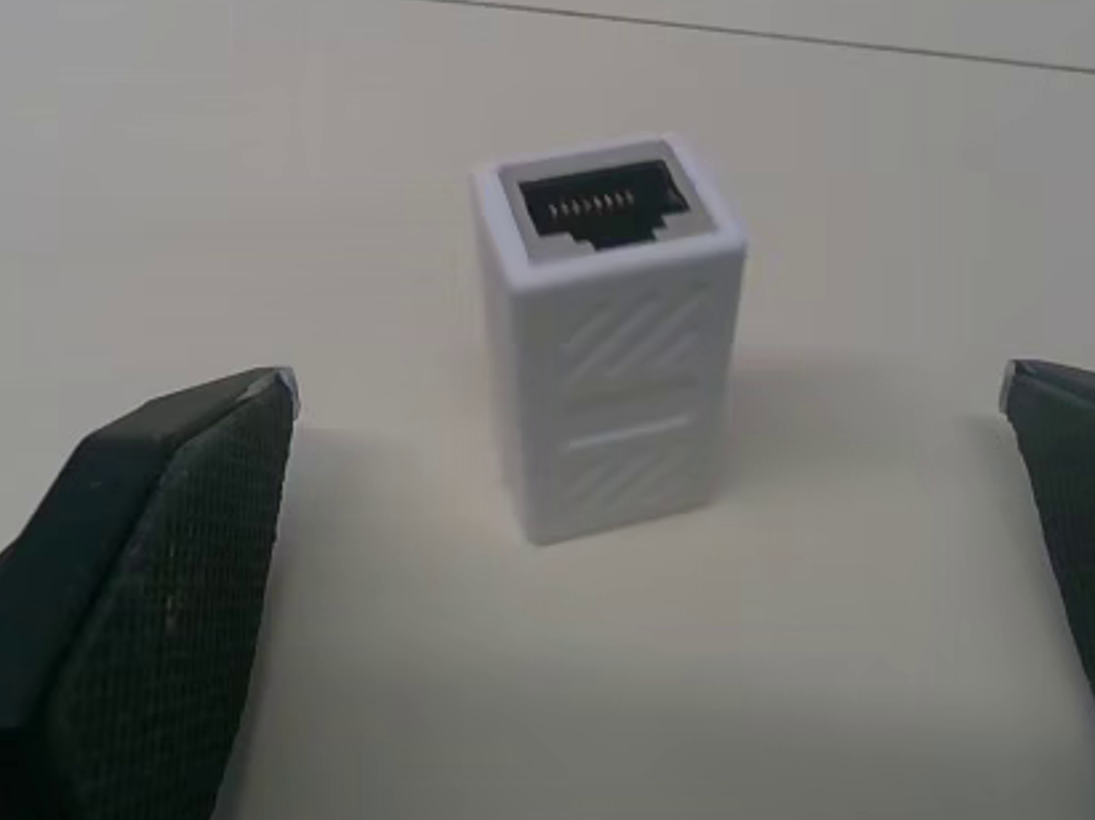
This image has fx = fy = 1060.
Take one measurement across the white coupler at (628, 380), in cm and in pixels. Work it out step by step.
Actual size ≈ 3.6 cm
Edges: (601, 146), (645, 519)
Size in pixels = √((645 − 601)² + (519 − 146)²) = 376 px
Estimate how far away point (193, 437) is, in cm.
7.6
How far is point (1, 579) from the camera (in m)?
0.062
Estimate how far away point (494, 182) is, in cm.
8.8
